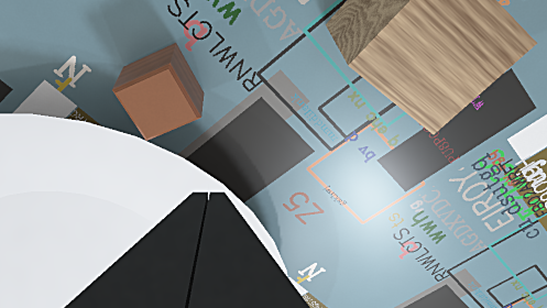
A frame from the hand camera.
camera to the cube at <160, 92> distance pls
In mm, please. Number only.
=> 170
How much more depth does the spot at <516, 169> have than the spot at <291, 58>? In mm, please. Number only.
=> 40
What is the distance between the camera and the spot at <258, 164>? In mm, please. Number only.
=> 220
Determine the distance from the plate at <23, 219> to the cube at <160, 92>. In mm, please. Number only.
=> 108
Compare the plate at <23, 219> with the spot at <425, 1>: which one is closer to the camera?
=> spot at <425, 1>
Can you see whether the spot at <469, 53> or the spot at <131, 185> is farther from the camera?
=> spot at <131, 185>
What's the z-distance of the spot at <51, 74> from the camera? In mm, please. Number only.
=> 188
